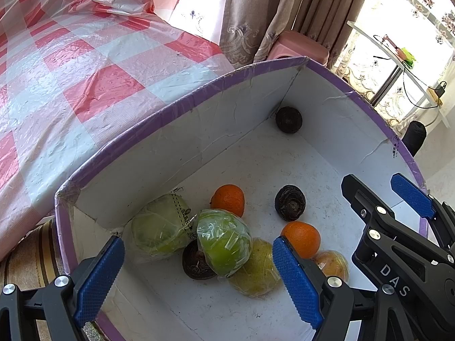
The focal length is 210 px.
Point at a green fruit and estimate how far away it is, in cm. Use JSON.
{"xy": [224, 239], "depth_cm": 14.7}
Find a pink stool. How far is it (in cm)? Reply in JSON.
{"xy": [290, 43], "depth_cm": 76.3}
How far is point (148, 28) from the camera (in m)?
0.198
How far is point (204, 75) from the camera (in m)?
0.159
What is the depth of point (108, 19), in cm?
21.8
